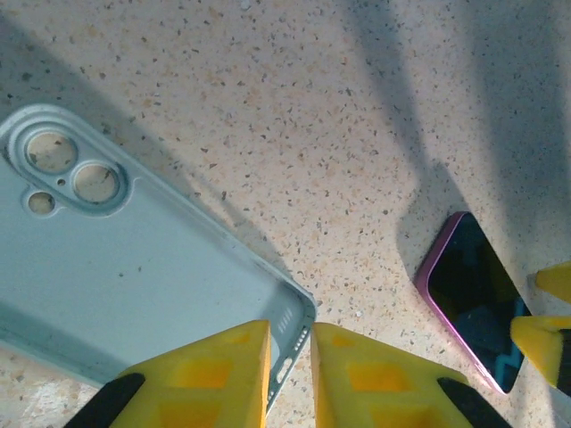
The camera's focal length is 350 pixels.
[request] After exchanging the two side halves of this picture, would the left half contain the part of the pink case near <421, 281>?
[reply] yes
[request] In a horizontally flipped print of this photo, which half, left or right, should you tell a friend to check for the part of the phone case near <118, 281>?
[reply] right
